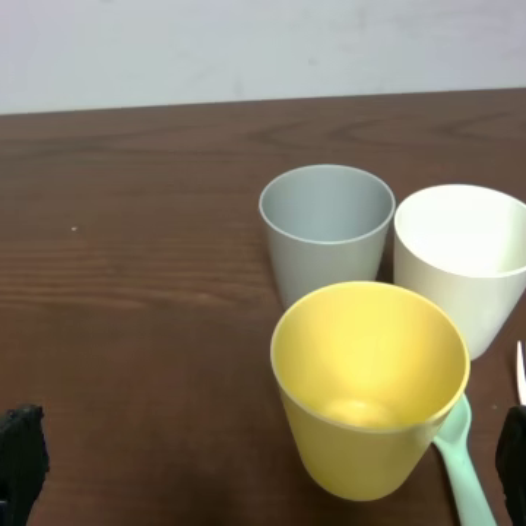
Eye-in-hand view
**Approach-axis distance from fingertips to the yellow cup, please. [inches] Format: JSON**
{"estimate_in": 4.8}

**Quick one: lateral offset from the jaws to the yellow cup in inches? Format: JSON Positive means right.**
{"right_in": 2.1}

